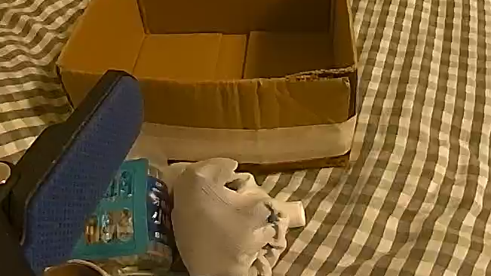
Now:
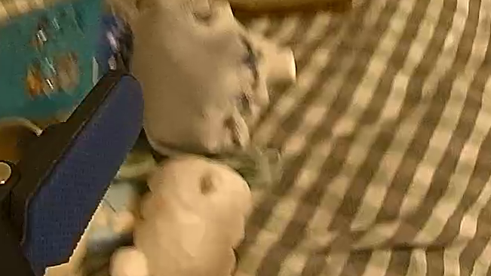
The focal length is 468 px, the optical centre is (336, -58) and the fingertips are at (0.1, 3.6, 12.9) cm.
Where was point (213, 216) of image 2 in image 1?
out of view
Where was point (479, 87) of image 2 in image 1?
[456, 225]
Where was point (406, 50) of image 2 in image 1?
[395, 198]
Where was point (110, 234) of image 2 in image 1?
out of view
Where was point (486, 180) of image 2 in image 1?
out of view
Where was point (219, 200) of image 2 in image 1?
out of view
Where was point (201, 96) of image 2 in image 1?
[235, 247]
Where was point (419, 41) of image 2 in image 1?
[407, 189]
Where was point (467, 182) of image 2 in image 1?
out of view
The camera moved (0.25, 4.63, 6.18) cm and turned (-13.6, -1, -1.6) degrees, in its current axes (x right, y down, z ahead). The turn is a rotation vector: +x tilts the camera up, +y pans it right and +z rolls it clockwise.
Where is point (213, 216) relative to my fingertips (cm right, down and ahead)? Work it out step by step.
In image 1: out of view, so can't triangulate
Estimated depth: about 16.5 cm
Right of the camera: about -5.1 cm
Down from the camera: about 11.4 cm
Offset = (right, down, depth) - fingertips = (-5.1, 11.4, 16.5) - (0.1, 3.6, 12.9) = (-5.2, 7.8, 3.6) cm
Is that point where the fingertips would close? no
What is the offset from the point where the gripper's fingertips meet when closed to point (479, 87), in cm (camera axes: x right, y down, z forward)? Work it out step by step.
In image 1: (456, 225)
Lens distortion: too large to triangulate
Estimated depth: about 25.5 cm
Right of the camera: about 8.3 cm
Down from the camera: about 8.5 cm
Offset = (right, down, depth) - fingertips = (8.3, 8.5, 25.5) - (0.1, 3.6, 12.9) = (8.2, 4.9, 12.6) cm
Is that point where the fingertips would close? no
